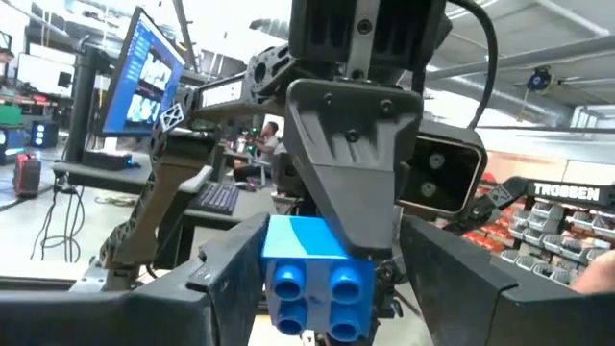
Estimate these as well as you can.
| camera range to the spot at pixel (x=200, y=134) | 18.3 in. |
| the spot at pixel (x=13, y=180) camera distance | 121.8 in. |
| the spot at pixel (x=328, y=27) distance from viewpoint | 5.6 in. |
